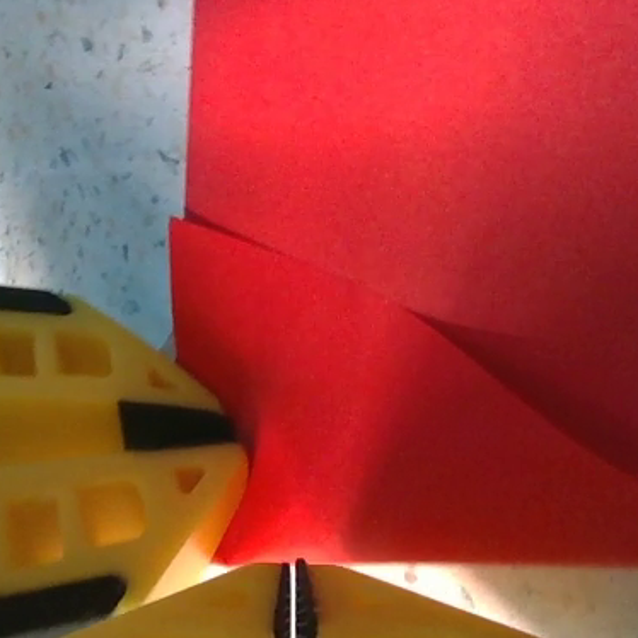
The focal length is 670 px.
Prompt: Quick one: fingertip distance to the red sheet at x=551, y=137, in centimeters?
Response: 6.7 cm

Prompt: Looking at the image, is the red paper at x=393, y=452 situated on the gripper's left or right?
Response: Right

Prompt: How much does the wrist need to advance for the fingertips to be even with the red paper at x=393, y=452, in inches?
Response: 0.5 in

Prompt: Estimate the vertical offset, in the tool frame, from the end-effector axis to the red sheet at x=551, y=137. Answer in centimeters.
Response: Up by 6.1 cm

